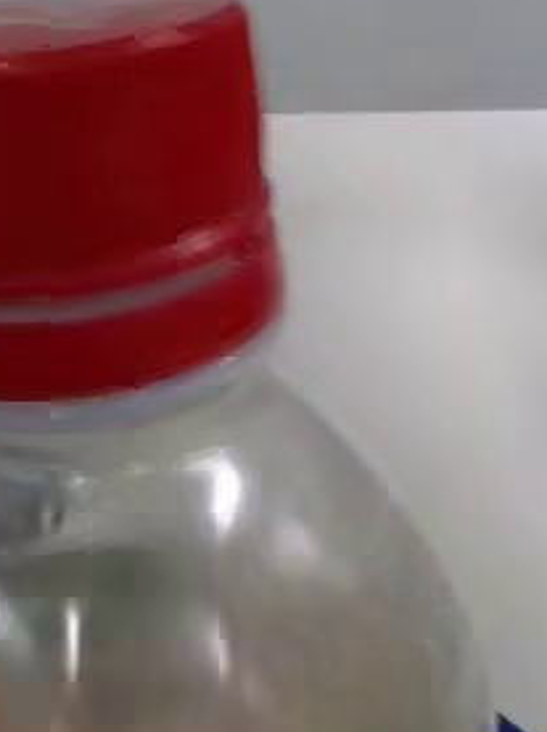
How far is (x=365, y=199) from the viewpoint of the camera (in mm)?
667

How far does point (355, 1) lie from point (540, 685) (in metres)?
1.460

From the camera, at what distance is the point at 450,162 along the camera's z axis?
731 mm

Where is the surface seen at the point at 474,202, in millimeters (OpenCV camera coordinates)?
(123, -102, 666)

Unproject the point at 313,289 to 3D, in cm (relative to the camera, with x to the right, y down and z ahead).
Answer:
(2.0, -3.9, 54.5)

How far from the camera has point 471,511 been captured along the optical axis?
14.78 inches

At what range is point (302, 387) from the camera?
455 mm

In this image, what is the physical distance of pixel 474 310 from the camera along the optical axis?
1.718 feet

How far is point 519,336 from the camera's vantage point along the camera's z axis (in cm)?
50.0

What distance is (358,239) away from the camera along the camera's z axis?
1.989 ft

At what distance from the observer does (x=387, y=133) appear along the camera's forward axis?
79.9 centimetres

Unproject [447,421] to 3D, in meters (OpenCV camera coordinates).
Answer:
(0.070, 0.023, 0.429)

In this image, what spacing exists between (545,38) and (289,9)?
1.299 ft

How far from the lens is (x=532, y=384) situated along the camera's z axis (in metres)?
0.458
